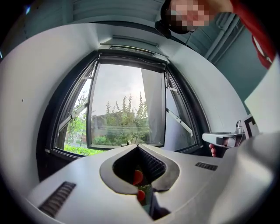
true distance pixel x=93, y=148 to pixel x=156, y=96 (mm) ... 726
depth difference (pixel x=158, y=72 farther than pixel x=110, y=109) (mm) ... 134
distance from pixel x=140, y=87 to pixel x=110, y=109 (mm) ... 323
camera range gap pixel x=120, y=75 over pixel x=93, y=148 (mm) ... 109
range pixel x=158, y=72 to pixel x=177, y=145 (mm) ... 754
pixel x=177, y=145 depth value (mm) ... 509
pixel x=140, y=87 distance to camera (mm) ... 580
